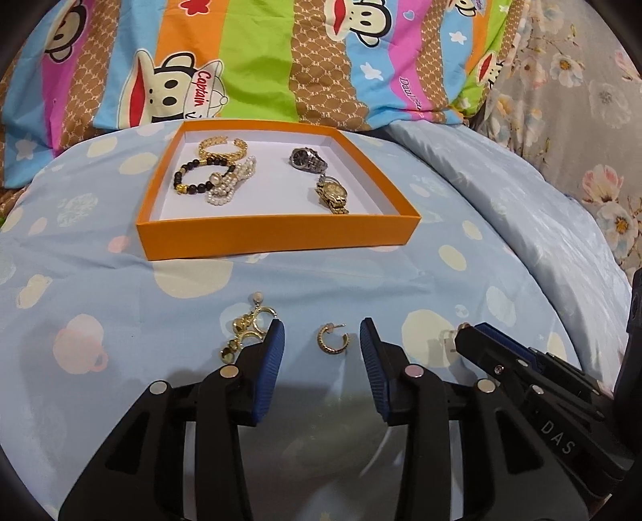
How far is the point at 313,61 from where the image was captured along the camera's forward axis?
15.55 inches

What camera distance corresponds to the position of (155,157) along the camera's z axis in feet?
0.728

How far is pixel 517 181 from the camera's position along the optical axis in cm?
48.3

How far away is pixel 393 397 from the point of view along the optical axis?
0.068 meters

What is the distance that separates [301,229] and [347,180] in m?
0.136

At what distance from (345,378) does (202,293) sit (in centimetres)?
9.6

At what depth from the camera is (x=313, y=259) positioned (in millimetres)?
174

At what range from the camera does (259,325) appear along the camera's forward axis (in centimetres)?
13.2

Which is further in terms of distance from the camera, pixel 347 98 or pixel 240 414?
pixel 347 98

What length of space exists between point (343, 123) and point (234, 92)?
0.221 metres

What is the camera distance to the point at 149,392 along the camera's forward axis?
0.202ft

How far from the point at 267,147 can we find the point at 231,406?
0.961 ft

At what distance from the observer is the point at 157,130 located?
0.268m

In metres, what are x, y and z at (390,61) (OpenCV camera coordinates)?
(0.185, -0.525, 0.478)

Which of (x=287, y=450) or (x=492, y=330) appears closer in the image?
(x=287, y=450)

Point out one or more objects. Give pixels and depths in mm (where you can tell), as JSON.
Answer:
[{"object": "pearl bracelet", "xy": [231, 182]}, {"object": "orange box", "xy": [277, 237], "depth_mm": 159}, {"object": "gold bracelet", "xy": [222, 147]}, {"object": "dark bead bracelet", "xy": [198, 176]}, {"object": "blue bedsheet", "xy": [321, 281], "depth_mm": 163}, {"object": "silver watch", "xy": [309, 159], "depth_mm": 256}]

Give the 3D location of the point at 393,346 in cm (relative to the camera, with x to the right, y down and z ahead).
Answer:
(3.0, 3.5, 9.5)

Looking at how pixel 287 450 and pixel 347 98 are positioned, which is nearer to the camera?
pixel 287 450
